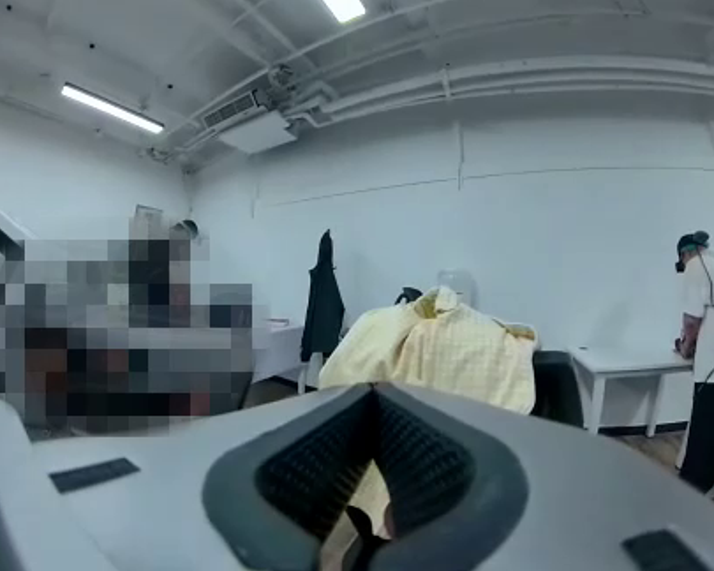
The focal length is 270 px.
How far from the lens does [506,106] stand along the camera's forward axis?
1.761 m

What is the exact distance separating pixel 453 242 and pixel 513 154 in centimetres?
89.5

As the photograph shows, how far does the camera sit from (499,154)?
1.813 metres

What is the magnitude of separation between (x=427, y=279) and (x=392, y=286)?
316 mm

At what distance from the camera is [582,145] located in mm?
1469

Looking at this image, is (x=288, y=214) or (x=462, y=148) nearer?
(x=462, y=148)

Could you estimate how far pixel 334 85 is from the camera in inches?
85.27

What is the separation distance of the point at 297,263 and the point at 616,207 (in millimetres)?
2916

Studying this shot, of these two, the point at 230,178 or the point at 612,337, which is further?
the point at 230,178

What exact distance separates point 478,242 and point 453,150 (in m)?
0.849

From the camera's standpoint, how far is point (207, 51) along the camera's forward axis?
6.105ft

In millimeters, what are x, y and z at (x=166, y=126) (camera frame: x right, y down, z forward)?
(-2570, -1999, 2739)

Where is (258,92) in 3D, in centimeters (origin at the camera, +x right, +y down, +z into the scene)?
(-97.6, -178.6, 205.4)

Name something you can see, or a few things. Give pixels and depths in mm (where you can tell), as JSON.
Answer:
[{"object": "garment", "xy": [443, 346], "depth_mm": 220}, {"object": "white table", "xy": [623, 367]}]

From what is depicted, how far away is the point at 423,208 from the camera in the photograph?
2.141 metres

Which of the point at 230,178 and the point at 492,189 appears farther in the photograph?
the point at 230,178

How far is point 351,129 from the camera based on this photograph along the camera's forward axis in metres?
2.529

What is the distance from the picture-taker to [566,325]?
1587mm
